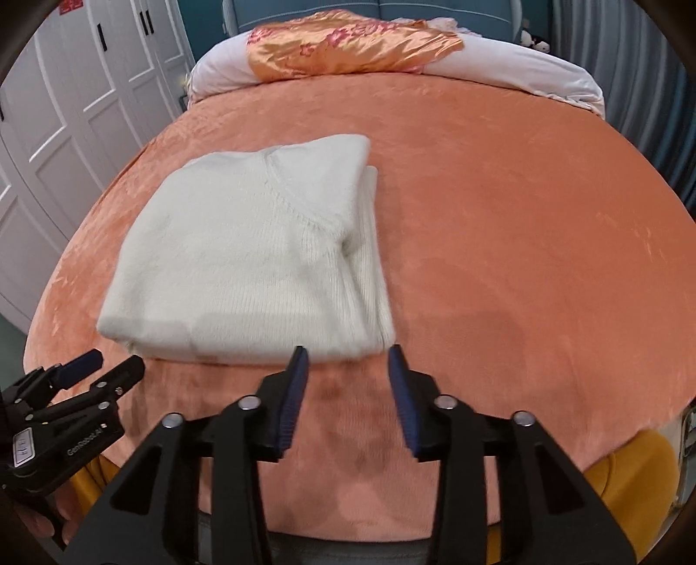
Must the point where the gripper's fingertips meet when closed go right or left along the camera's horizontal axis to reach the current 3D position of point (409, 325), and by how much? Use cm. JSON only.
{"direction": "right", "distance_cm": 4.4}

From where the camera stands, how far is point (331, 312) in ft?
0.510

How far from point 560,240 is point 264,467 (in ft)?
1.122

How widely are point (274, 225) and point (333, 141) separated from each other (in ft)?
0.420

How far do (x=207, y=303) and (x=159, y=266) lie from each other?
6.1cm

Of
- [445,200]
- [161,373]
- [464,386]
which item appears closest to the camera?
[464,386]

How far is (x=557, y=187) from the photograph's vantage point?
0.273 metres

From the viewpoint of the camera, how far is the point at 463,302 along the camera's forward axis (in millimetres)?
196

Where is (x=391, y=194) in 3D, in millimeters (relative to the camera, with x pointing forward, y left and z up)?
(277, -48, 96)

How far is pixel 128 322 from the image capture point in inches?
6.06

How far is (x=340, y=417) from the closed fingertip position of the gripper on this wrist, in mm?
59

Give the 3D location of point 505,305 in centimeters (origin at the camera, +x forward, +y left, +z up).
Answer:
(18.9, -12.7, -1.8)

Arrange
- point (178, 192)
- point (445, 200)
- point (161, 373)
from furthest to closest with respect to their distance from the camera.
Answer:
point (445, 200) → point (178, 192) → point (161, 373)

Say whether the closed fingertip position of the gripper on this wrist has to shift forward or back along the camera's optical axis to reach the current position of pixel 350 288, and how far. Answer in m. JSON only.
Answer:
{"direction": "forward", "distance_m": 0.032}

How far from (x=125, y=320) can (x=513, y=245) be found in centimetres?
34.5

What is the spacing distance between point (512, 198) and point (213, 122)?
27.51 inches

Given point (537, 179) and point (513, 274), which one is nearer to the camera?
point (513, 274)

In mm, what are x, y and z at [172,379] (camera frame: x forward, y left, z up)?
(181, 147, -81)

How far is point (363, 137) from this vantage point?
249 mm

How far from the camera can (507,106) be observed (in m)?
0.467

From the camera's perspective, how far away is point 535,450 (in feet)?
0.158

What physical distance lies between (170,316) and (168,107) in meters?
1.901

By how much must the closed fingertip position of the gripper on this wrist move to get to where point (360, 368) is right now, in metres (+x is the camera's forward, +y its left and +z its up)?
(0.047, -0.008, -0.022)

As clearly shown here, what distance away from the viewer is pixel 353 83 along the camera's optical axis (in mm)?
590

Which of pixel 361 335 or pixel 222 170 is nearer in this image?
pixel 361 335

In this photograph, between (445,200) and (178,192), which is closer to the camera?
(178,192)

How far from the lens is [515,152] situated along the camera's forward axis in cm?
32.5
